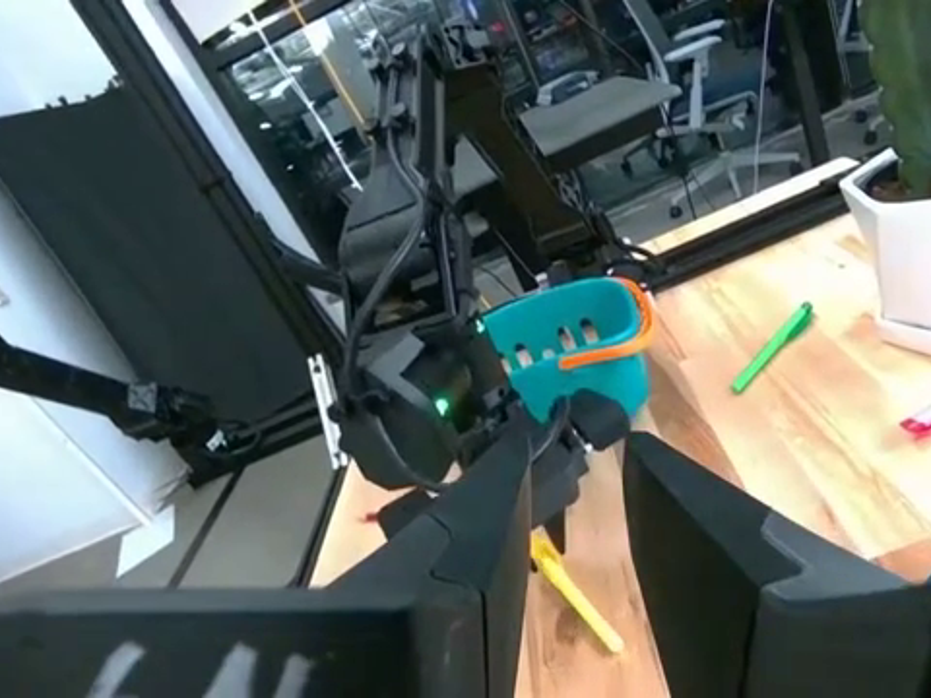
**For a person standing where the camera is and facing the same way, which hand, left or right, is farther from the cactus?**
Left

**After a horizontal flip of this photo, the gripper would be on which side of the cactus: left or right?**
Right

